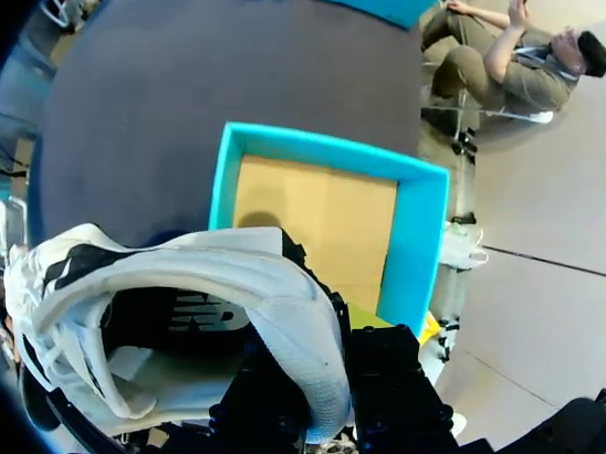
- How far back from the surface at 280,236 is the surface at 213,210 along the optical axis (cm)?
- about 8.9 cm
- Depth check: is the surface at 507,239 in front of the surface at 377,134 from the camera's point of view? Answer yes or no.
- no
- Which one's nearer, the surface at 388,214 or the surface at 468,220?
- the surface at 388,214
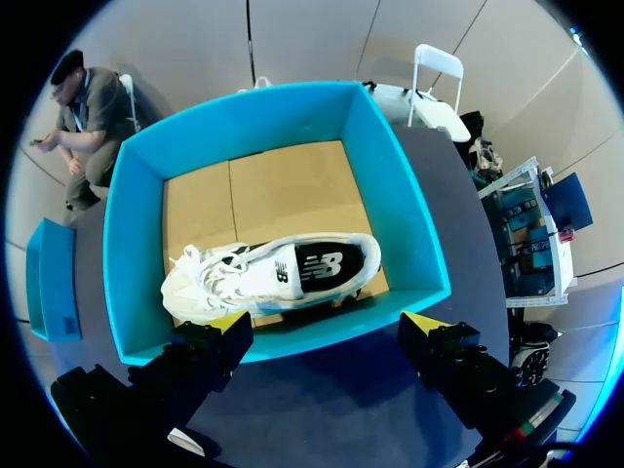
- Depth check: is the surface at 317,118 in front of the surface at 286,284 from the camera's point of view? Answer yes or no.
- no
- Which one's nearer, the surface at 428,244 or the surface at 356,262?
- the surface at 428,244
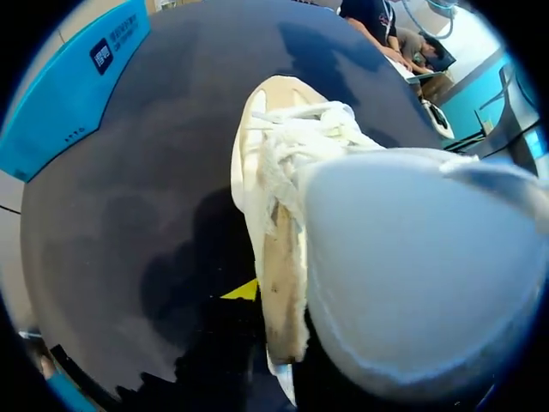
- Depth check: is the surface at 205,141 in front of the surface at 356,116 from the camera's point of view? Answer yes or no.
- yes
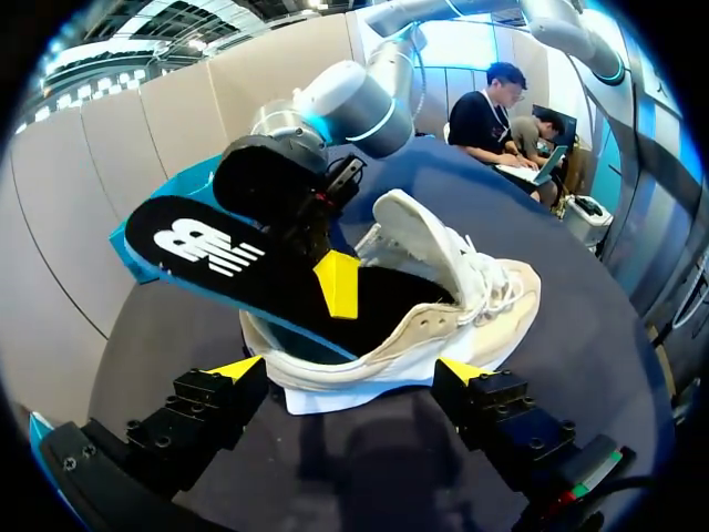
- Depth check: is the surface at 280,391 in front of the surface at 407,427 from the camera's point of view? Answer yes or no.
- no
